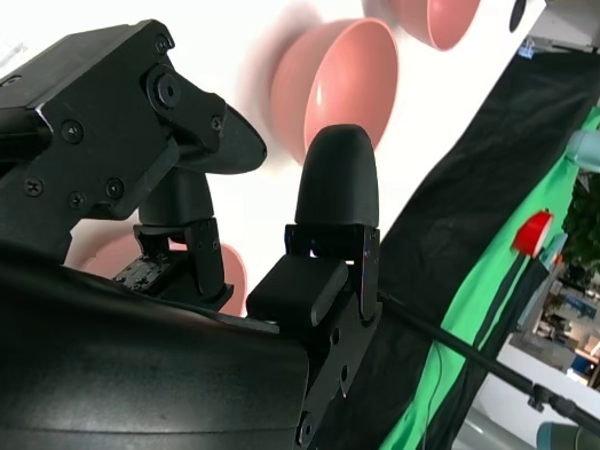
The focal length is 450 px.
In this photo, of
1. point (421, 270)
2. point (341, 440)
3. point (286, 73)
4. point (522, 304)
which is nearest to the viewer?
point (286, 73)

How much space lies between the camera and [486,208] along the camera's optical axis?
859mm

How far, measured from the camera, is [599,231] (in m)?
3.44

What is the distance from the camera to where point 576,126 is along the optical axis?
936mm

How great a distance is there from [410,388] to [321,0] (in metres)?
0.68

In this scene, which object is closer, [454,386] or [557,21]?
[454,386]

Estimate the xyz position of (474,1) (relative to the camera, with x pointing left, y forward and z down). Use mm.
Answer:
(-165, 424, -211)

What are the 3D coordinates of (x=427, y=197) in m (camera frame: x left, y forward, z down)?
(-0.258, 0.906, -0.055)

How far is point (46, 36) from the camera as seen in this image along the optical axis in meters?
0.21

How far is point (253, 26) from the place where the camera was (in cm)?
30.4

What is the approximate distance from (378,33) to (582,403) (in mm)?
1984

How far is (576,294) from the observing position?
5.51 metres

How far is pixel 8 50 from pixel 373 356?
0.77 m

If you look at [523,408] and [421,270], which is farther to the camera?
[523,408]

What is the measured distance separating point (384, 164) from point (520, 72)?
0.62 meters

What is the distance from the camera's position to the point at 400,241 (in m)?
0.92

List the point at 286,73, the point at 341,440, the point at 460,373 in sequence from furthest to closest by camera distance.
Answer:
1. the point at 460,373
2. the point at 341,440
3. the point at 286,73

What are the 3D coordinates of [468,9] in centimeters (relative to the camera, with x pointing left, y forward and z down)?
(-16.0, 42.5, -20.4)

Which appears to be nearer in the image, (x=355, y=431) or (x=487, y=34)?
(x=487, y=34)

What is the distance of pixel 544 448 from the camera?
1191 mm

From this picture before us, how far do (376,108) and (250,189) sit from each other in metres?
0.13

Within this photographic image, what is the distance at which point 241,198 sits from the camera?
0.36 metres

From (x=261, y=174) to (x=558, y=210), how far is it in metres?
0.95
